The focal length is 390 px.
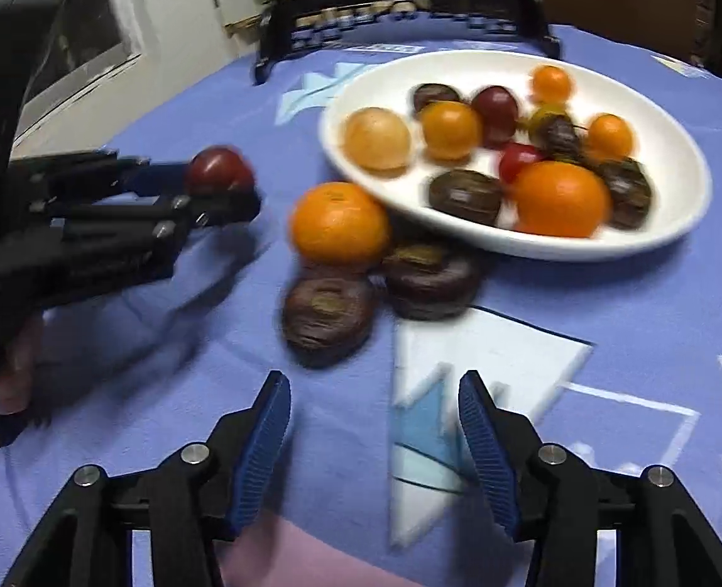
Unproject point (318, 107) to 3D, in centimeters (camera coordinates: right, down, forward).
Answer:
(-3.9, -16.7, 32.1)

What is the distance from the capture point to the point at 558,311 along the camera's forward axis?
0.515 ft

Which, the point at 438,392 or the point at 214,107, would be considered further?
the point at 214,107

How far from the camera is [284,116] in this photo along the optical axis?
0.32 m

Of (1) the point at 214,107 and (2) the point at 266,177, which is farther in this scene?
(1) the point at 214,107

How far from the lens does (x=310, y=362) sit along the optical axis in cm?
15.4

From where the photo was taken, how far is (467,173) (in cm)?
16.9

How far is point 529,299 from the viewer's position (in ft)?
0.54

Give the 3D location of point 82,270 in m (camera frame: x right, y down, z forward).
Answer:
(-0.088, -0.006, 0.099)

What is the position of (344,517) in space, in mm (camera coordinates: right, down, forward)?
(-6, 76, 116)

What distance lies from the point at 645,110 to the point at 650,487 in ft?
0.93

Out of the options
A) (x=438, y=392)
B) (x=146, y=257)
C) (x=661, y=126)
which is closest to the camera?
(x=146, y=257)

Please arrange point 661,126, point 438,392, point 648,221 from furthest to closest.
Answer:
point 661,126, point 648,221, point 438,392

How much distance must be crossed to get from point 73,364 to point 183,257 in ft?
0.31

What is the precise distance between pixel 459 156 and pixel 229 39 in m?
1.44

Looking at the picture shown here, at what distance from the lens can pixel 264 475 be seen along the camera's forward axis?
0.09 m

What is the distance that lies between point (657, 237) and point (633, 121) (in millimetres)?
164

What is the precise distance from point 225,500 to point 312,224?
12.3cm

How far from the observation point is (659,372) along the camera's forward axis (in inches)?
5.00

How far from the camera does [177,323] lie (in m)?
0.18

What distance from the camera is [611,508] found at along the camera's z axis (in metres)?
0.06

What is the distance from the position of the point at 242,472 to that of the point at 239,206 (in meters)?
0.13

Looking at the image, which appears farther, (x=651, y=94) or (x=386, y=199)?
(x=651, y=94)
